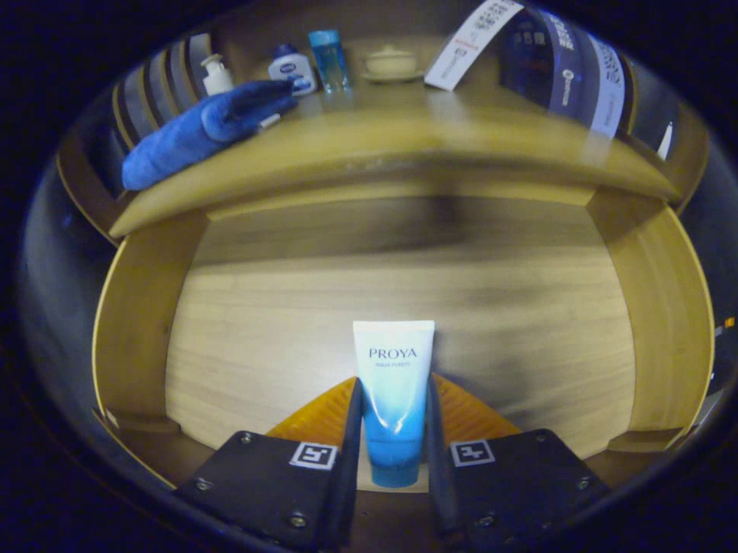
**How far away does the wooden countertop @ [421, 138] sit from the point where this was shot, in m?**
0.117 meters.

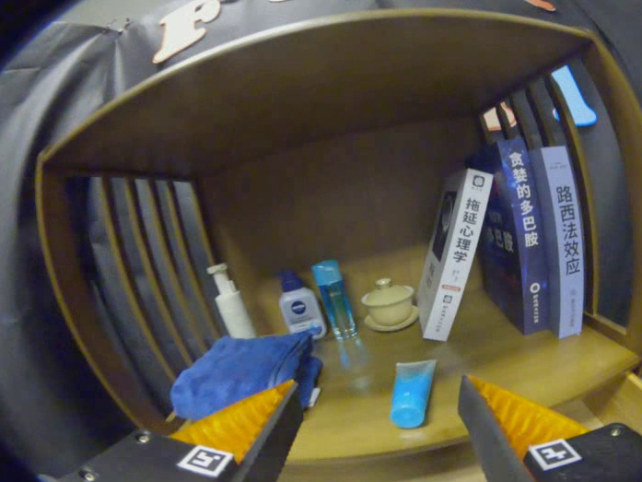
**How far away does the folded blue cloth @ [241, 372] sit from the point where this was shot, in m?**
0.286 meters.

